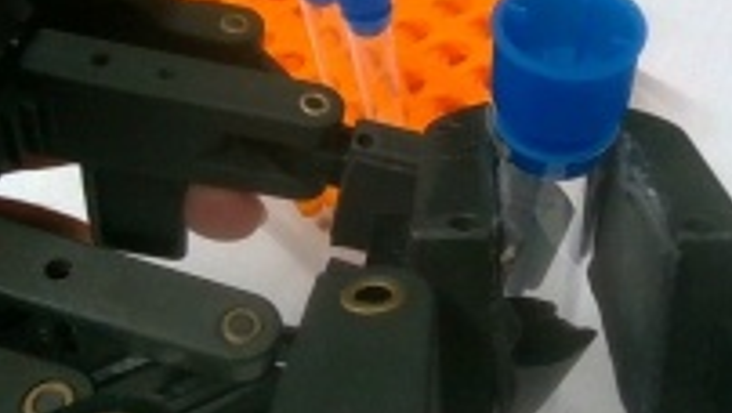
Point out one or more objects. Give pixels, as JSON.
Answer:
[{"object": "blue cap", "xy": [570, 70]}]

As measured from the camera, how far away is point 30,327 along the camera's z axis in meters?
0.111

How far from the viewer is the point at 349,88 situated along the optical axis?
0.249 metres

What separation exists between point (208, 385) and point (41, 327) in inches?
0.92

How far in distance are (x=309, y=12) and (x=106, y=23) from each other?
99mm

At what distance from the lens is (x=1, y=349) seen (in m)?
0.105

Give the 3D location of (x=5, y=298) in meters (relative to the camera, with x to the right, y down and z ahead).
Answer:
(-0.044, 0.011, 0.106)

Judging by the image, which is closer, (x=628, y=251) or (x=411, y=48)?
(x=628, y=251)

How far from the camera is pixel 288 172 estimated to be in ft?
0.473

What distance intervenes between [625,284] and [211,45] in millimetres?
94

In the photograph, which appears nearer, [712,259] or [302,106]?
[712,259]

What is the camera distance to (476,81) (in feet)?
0.908

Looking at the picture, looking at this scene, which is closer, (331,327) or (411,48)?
(331,327)

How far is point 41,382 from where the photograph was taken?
0.102m

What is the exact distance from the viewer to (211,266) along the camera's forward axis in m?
0.309

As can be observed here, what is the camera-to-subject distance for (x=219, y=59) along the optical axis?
0.492 ft

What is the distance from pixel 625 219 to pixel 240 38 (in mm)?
90

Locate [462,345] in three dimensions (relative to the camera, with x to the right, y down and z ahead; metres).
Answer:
(0.010, 0.014, 0.079)
